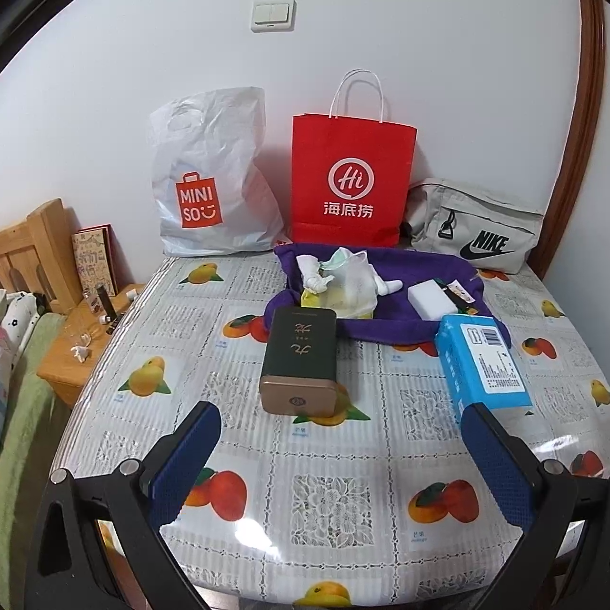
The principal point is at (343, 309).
1. What is the 3D position of the grey Nike pouch relative to the camera, given as x, y, z in centimeters with axes x right, y down, z forward?
(28.7, -19.7, 55.8)
2. With the camera at the origin and axes x right, y down, z forward, what are the coordinates of the blue tissue pack in centimeters?
(17.8, 5.1, 33.0)
3. camera frame is x right, y down, z forward. where is the white sponge, in centimeters?
(14.0, -3.2, 44.6)
